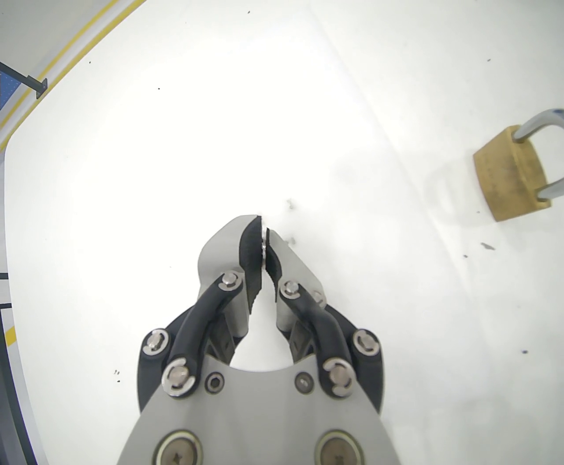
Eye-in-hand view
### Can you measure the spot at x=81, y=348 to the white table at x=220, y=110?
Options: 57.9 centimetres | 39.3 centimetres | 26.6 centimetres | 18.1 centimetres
26.6 centimetres

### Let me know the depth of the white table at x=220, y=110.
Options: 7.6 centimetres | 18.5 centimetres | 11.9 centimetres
18.5 centimetres

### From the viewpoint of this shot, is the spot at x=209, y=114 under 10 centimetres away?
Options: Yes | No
No

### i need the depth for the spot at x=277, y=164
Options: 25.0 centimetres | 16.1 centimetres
16.1 centimetres

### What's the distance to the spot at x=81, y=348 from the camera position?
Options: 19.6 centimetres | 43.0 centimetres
19.6 centimetres

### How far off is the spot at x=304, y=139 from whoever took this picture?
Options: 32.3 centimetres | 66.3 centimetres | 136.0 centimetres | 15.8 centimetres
15.8 centimetres

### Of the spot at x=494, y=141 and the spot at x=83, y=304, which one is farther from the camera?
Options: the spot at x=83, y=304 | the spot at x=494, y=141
the spot at x=83, y=304

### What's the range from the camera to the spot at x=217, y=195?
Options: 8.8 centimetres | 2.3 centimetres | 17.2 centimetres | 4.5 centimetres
17.2 centimetres

